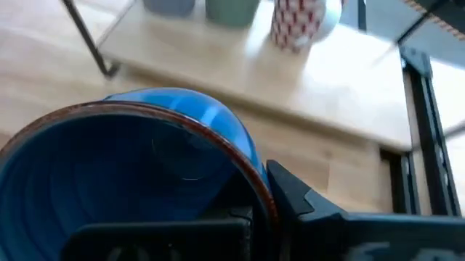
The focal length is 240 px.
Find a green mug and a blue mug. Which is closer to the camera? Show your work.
Green mug: at (229, 13), depth ≈ 30.7 cm
Blue mug: at (129, 158), depth ≈ 13.2 cm
Compare the depths: 13.2 < 30.7
Closer to the camera: blue mug
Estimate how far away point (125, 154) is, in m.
0.129
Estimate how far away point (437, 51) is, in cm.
215.2
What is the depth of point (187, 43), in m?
0.307
